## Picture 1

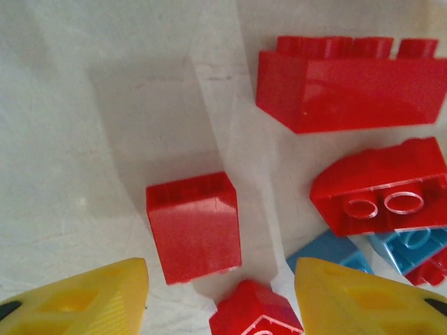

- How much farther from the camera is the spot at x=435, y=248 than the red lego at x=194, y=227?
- Approx. 0.030 m.
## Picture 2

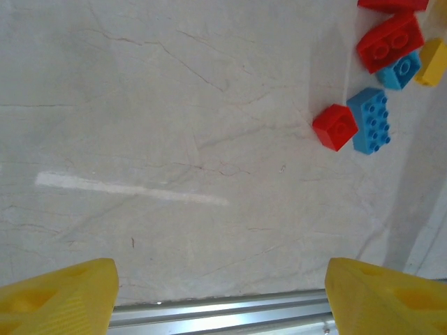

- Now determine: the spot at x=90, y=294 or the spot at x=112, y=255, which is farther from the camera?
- The spot at x=112, y=255.
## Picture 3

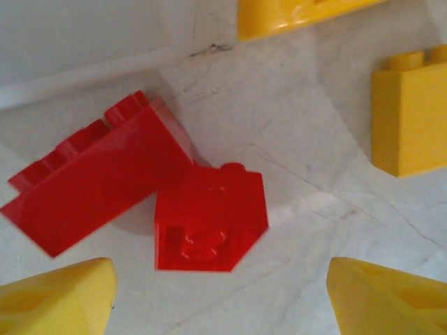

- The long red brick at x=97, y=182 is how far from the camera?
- Approx. 0.070 m.
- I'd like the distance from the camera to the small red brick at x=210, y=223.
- Approx. 0.074 m.
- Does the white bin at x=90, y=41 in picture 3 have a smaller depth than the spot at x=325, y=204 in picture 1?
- Yep.
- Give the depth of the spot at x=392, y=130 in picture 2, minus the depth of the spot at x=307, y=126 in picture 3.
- 0.222 m.
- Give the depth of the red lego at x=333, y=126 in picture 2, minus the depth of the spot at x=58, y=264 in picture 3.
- 0.146 m.
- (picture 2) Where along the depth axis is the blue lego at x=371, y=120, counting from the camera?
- Approx. 0.272 m.
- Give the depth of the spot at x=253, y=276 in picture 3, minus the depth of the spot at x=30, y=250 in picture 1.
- 0.022 m.
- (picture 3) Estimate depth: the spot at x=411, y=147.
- Approx. 0.097 m.
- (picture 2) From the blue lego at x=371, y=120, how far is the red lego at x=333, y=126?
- Approx. 0.047 m.
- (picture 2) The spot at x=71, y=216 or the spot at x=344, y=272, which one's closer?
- The spot at x=344, y=272.
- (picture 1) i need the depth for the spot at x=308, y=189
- Approx. 0.124 m.
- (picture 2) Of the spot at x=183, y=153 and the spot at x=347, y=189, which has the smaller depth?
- The spot at x=183, y=153.
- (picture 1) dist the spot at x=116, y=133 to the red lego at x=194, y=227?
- Approx. 0.042 m.
